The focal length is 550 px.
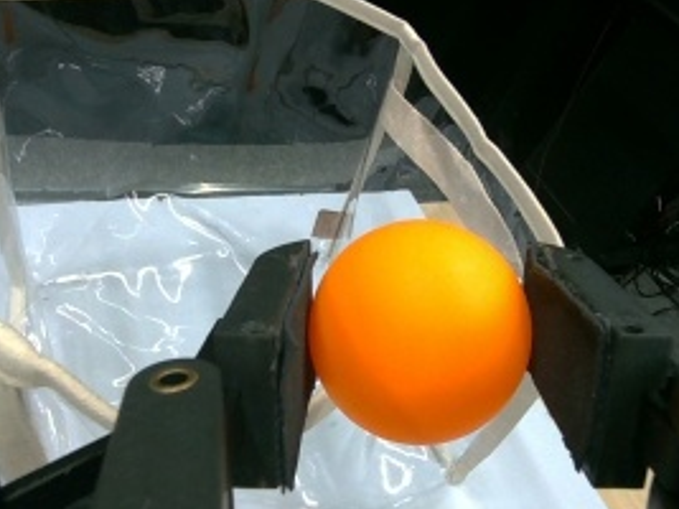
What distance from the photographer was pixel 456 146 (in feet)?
0.978

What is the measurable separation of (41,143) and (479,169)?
0.862 ft

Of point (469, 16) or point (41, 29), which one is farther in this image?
point (469, 16)

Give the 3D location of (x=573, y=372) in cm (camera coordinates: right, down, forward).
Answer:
(3.4, 1.7, 7.9)

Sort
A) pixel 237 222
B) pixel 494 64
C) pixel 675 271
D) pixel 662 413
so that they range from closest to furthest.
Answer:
pixel 662 413 → pixel 237 222 → pixel 494 64 → pixel 675 271

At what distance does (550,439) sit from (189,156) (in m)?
0.341

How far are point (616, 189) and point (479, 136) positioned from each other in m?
1.374

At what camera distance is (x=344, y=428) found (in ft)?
1.193

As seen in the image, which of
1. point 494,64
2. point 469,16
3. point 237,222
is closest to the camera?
point 237,222

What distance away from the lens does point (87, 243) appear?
40.3cm

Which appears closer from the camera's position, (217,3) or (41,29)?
(41,29)

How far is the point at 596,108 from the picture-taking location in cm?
133.4

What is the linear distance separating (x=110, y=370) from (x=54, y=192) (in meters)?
0.144

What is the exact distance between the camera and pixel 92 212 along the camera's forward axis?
16.51 inches

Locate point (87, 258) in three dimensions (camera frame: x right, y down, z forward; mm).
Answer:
(-175, 3, 396)

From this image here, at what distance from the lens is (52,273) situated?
1.252ft

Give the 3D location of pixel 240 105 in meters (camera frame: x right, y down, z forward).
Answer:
(-0.067, -0.102, 0.381)

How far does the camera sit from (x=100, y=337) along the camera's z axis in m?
0.361

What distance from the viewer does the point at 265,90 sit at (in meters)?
0.374

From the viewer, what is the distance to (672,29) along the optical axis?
1005 mm

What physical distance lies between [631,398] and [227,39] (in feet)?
1.065

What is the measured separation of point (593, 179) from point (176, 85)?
136.4 cm

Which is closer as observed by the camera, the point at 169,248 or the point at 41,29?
the point at 41,29
